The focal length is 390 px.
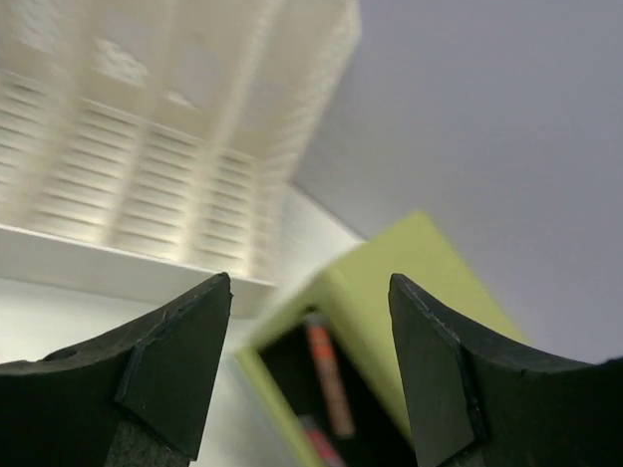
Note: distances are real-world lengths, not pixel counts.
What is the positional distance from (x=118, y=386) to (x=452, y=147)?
466 mm

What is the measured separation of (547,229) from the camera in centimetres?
48.0

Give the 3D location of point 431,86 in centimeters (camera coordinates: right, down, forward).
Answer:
(13.4, -16.5, 43.3)

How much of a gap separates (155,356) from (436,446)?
65 millimetres

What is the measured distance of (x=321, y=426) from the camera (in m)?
0.343

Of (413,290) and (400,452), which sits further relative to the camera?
(400,452)

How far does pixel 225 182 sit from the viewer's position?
530 mm

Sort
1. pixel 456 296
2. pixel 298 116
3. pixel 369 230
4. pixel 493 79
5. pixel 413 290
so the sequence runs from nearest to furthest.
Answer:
pixel 413 290
pixel 456 296
pixel 493 79
pixel 298 116
pixel 369 230

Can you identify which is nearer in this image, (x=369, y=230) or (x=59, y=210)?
(x=59, y=210)

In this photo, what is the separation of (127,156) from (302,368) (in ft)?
1.099

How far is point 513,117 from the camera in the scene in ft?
1.365

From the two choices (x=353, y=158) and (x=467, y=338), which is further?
(x=353, y=158)

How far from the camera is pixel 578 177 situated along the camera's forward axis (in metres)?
0.426

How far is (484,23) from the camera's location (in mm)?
373

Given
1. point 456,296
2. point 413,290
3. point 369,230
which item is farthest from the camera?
point 369,230

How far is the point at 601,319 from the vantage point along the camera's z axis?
530 mm

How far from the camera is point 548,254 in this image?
0.503 meters

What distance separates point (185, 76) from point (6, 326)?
0.322 m

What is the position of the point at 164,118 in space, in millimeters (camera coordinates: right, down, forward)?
(-193, -151, 517)

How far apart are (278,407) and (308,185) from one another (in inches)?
14.94

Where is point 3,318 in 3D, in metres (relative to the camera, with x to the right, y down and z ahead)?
(-0.269, 0.074, 0.346)

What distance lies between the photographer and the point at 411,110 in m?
0.460

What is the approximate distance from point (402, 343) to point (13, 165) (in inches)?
18.20
